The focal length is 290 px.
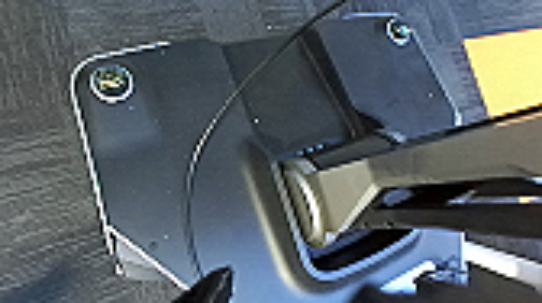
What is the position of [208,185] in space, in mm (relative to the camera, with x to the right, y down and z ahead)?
(-81, 35, 397)

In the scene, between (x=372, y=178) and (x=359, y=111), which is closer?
(x=372, y=178)

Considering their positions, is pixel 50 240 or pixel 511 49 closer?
pixel 50 240

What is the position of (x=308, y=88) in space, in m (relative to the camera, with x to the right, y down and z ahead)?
(0.075, -0.130, 0.529)

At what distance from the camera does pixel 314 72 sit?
0.55 meters

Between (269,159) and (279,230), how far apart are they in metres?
0.10

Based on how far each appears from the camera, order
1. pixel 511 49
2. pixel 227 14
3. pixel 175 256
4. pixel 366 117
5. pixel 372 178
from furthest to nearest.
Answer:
pixel 511 49 > pixel 227 14 > pixel 366 117 > pixel 175 256 > pixel 372 178

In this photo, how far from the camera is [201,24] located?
745mm

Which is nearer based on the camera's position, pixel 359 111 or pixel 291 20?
pixel 359 111

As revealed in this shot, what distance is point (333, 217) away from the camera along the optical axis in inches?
12.71

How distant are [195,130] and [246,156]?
83 millimetres

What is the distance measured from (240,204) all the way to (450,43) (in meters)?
1.05

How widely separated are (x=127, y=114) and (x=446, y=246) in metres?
0.54

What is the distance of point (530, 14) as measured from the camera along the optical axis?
120.5cm

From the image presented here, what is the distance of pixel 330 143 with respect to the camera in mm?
499

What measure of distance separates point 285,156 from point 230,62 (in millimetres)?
197

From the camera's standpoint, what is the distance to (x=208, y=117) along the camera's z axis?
0.43 m

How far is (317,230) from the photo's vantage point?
1.140 feet

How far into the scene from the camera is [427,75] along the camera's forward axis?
57.9cm

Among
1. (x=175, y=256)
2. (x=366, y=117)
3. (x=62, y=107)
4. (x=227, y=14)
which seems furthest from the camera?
(x=227, y=14)

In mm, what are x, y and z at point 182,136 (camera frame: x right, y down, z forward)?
(-119, -32, 407)

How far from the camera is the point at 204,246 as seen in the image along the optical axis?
1.228ft

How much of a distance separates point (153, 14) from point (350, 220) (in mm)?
689
